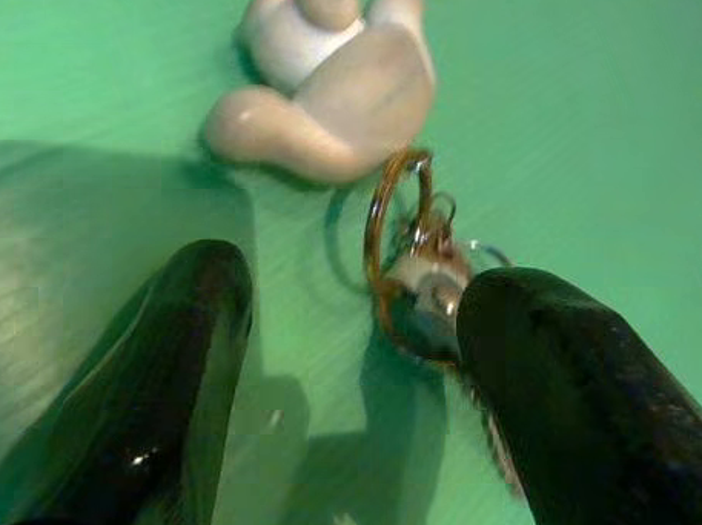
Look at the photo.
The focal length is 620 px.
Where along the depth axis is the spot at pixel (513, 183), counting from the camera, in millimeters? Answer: around 164 mm
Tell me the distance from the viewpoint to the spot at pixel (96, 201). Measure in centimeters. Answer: around 9.8 cm
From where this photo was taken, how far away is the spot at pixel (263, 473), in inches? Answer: around 4.1 in
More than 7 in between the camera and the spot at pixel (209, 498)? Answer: nope
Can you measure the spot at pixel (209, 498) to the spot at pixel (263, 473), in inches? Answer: around 1.1 in
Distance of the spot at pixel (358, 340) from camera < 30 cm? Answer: yep
